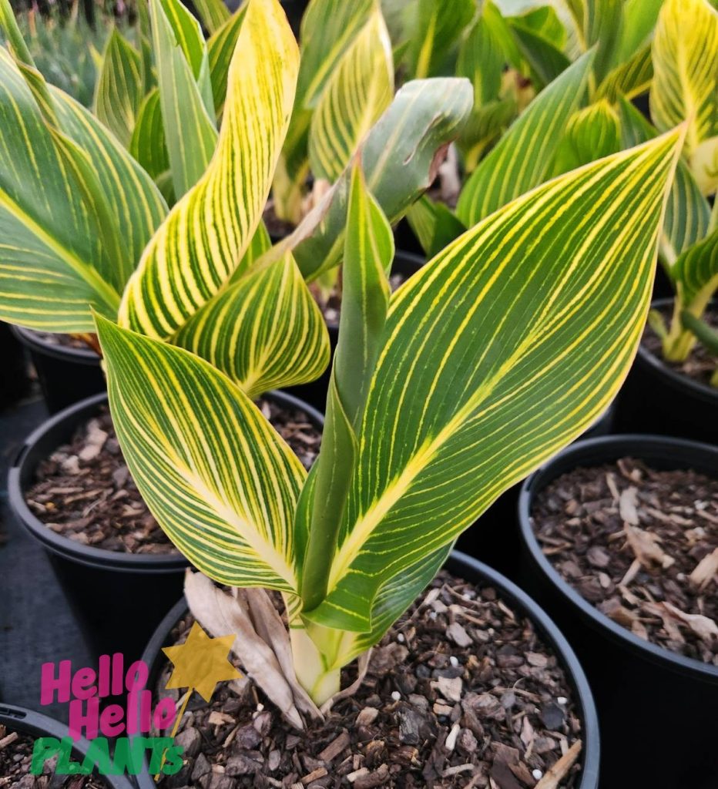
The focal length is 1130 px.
Between the green and yellow striped leaf at (496, 364) and point (615, 501), the distance is 34.5cm.
Comparing the black plastic pot at (95, 571) and the green and yellow striped leaf at (496, 364), the more distant object is the black plastic pot.
Looking through the camera, point (632, 403) is about 92.9cm away.
Of point (615, 501) and the canna lily plant at (394, 415), the lower depth value goes to the canna lily plant at (394, 415).
From the black plastic pot at (95, 571) to the canna lily plant at (394, 415) it is 28.7cm.
Between point (632, 403) and point (296, 528), the distance is 48.9cm.
The range from the camera to point (169, 244) is 51.2cm.
